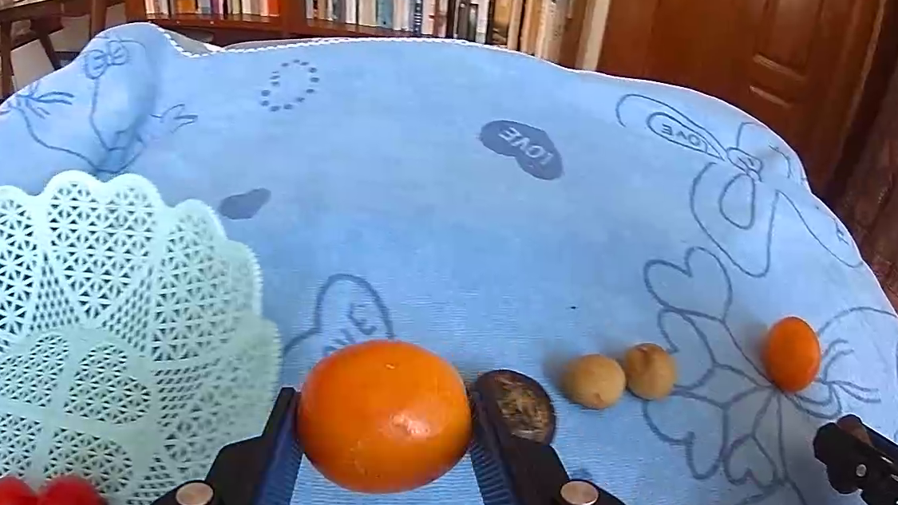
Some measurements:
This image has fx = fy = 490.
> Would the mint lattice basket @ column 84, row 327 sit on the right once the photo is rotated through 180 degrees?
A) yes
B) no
A
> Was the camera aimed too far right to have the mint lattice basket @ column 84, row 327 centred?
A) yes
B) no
A
